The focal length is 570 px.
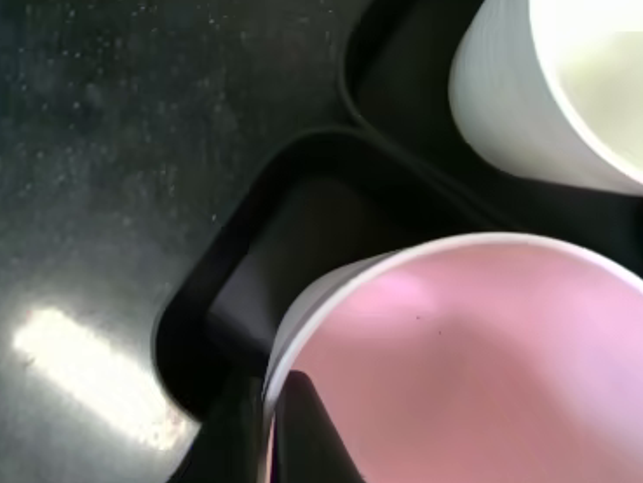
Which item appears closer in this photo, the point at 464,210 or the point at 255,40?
the point at 464,210

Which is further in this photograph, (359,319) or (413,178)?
(413,178)

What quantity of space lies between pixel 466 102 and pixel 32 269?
147 mm

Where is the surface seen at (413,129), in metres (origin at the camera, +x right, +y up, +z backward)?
(0.029, 0.036, -0.186)

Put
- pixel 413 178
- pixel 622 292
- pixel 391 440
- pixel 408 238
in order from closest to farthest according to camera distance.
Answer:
1. pixel 622 292
2. pixel 391 440
3. pixel 413 178
4. pixel 408 238

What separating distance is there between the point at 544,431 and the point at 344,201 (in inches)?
3.57

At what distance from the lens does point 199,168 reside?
188 millimetres

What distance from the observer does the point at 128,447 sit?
0.607ft

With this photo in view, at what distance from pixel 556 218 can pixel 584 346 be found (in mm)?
81

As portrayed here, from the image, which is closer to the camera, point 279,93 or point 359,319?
point 359,319

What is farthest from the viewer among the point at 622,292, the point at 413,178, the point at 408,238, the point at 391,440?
the point at 408,238

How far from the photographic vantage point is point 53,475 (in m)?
0.182

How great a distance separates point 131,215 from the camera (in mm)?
184

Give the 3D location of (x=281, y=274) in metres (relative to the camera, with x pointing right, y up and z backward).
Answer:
(-0.014, -0.011, -0.186)

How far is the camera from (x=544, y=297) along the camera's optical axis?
11.9 cm

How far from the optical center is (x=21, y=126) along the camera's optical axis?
181 millimetres

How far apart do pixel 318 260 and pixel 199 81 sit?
0.073 meters

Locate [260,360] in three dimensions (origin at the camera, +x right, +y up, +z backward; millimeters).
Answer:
(-20, -38, -183)

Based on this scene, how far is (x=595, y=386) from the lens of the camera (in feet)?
0.391

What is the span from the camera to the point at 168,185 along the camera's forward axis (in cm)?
18.6

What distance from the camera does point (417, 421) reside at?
0.478ft

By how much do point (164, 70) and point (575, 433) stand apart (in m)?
0.156

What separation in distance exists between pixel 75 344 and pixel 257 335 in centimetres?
6.2
